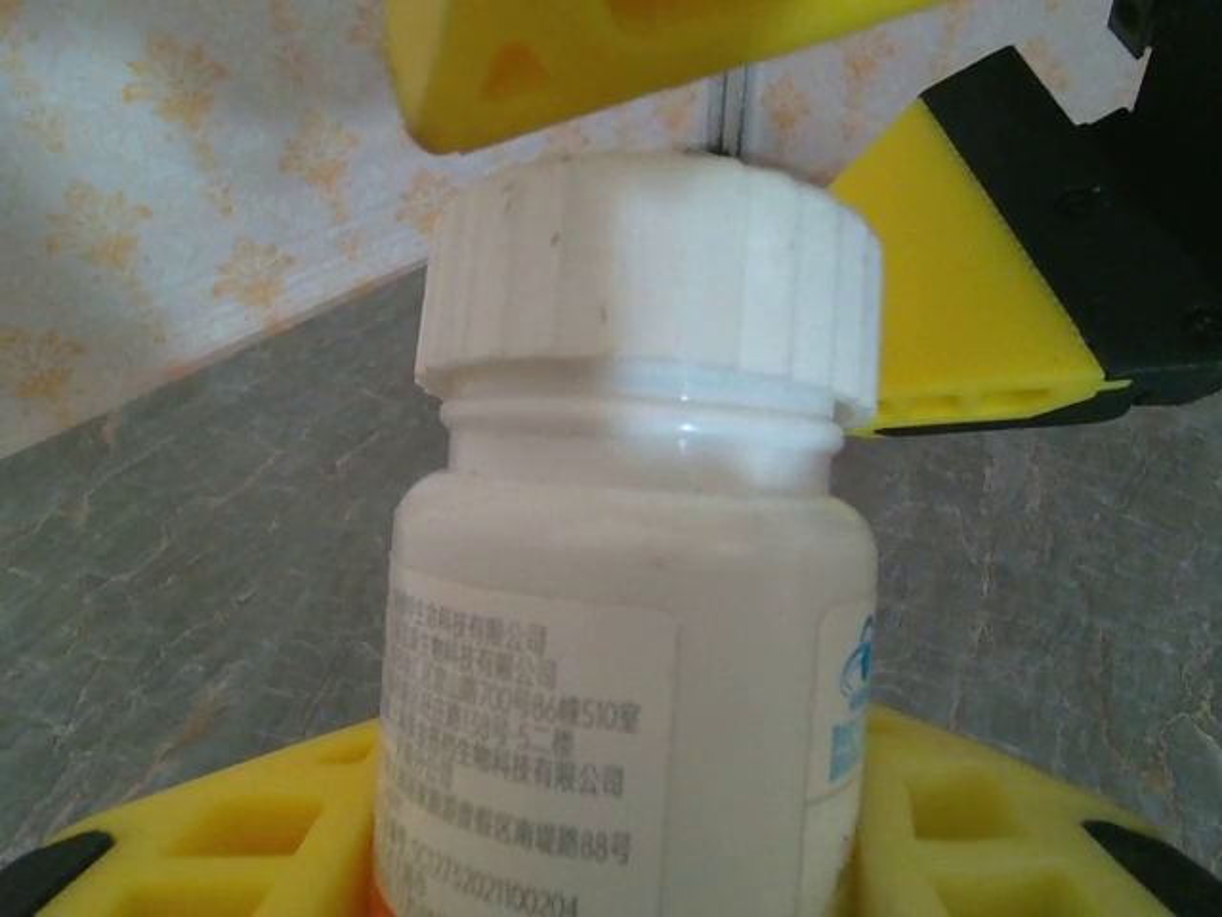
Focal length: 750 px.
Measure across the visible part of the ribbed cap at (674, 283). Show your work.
Real size: about 3.8 cm
Opposite edges: (430, 265), (879, 299)
Size in the image = sqrt((879 - 430)^2 + (299 - 265)^2) = 450 px
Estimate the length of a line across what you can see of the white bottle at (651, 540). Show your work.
Real size: about 3.9 cm
Opposite edges: (395, 527), (872, 553)
Size in the image = sqrt((872 - 395)^2 + (553 - 527)^2) = 478 px
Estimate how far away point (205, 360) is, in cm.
50.7
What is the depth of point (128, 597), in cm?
36.0
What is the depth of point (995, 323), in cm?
11.6
